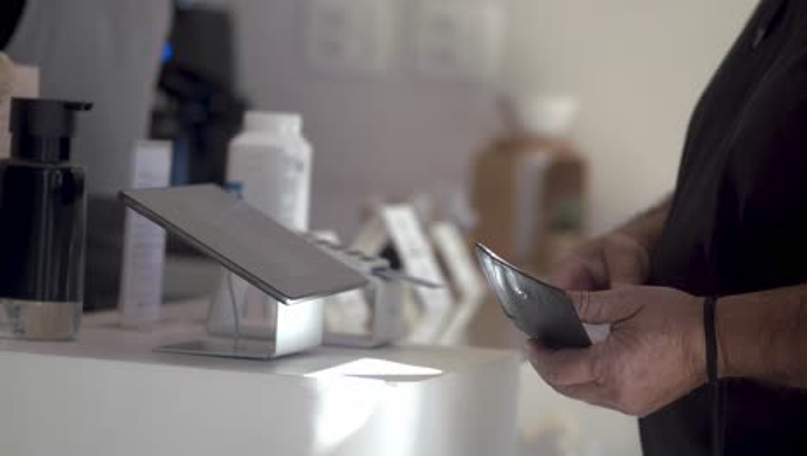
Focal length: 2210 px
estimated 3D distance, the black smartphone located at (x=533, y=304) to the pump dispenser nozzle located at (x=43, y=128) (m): 0.4
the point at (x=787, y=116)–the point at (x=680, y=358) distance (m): 0.2
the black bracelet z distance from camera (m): 1.7
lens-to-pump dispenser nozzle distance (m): 1.8
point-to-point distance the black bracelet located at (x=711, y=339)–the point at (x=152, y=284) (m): 0.6
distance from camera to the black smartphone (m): 1.7
